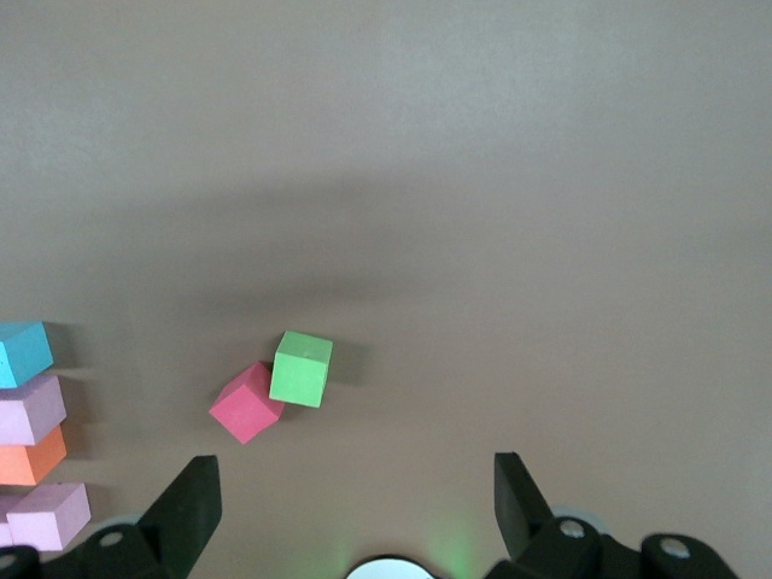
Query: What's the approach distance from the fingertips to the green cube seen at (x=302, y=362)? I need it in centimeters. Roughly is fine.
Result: 35cm
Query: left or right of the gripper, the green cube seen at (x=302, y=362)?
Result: left
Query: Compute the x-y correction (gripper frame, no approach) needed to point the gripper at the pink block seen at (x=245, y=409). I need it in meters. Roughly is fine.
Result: left 0.15m, down 0.12m
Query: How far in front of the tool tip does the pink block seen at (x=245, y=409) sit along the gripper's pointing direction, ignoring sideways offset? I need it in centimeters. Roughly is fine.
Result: 37cm
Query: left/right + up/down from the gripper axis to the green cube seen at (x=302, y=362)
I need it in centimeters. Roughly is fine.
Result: left 8cm, down 6cm
